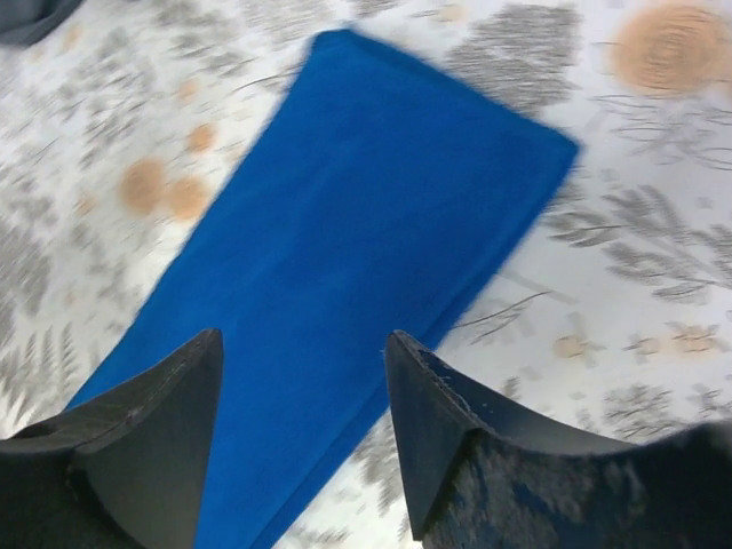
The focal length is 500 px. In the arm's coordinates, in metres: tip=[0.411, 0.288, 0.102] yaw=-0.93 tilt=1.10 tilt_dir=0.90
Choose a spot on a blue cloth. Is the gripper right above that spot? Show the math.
Blue cloth: pixel (380, 203)
Going straight down, the gripper lands at: (396, 345)
Offset right in the picture ≈ -0.006 m
Offset up in the picture ≈ 0.069 m
Picture right, in the arm's axes = (cos(yaw), sin(yaw)) = (cos(-0.93), sin(-0.93)) = (0.598, -0.802)
Picture up, in the arm's axes = (-sin(yaw), cos(yaw)) = (0.802, 0.598)
Move = offset right · picture right + offset up · picture up = -0.006 · (0.598, -0.802) + 0.069 · (0.802, 0.598) = (0.052, 0.046) m
Target = tip + move = (0.411, 0.288) + (0.052, 0.046) = (0.463, 0.334) m
Length of the move = √(0.052² + 0.046²) = 0.069 m
Lined up (within 0.02 m)? 0.069 ≥ 0.02, so no
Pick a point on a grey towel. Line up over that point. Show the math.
Grey towel: pixel (6, 22)
Going straight down, the gripper lands at: (396, 345)
Offset right in the picture ≈ -0.303 m
Offset up in the picture ≈ 0.255 m
Picture right, in the arm's axes = (cos(yaw), sin(yaw)) = (cos(-0.93), sin(-0.93)) = (0.598, -0.802)
Picture up, in the arm's axes = (-sin(yaw), cos(yaw)) = (0.802, 0.598)
Move = offset right · picture right + offset up · picture up = -0.303 · (0.598, -0.802) + 0.255 · (0.802, 0.598) = (0.023, 0.395) m
Target = tip + move = (0.411, 0.288) + (0.023, 0.395) = (0.434, 0.683) m
Length of the move = √(0.023² + 0.395²) = 0.396 m
Lined up before the move (within 0.02 m)? 0.396 ≥ 0.02, so no
